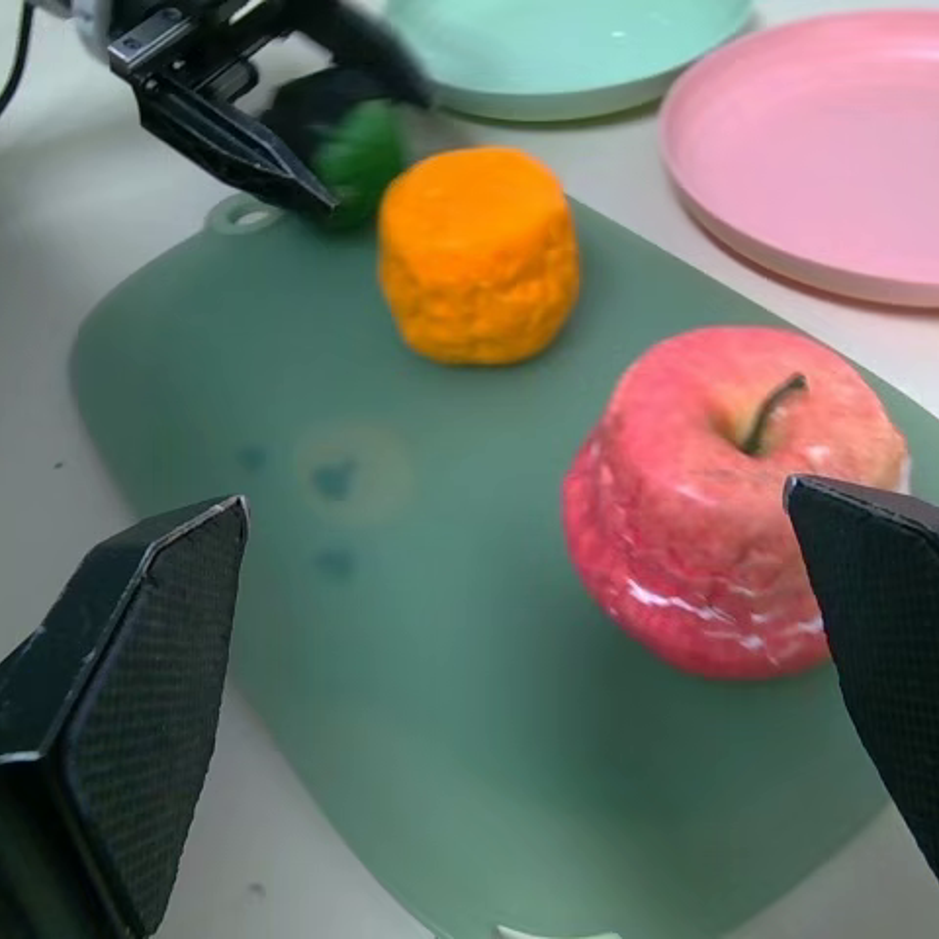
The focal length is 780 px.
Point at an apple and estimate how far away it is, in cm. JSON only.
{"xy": [681, 546], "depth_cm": 15.6}
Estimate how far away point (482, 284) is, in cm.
22.9
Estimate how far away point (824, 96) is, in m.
0.34
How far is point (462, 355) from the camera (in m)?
0.25
